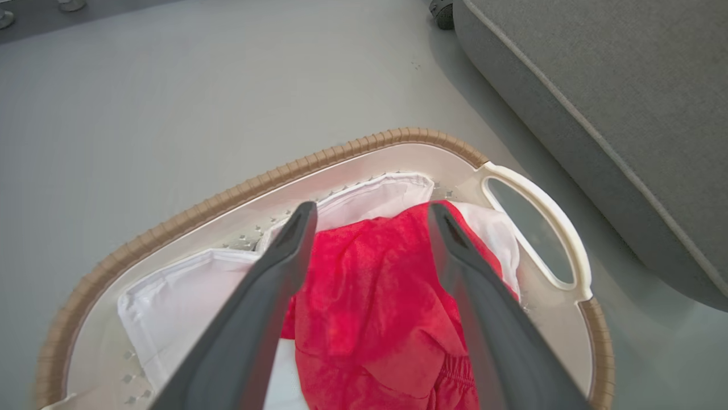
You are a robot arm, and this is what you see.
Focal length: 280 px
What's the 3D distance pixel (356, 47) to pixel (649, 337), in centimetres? Around 59 cm
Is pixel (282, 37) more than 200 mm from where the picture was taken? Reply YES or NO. YES
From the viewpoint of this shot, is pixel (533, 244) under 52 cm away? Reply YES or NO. YES
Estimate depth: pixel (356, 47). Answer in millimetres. Around 448 mm
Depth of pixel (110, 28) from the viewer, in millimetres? Around 376 mm
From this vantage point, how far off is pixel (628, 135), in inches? Around 11 in
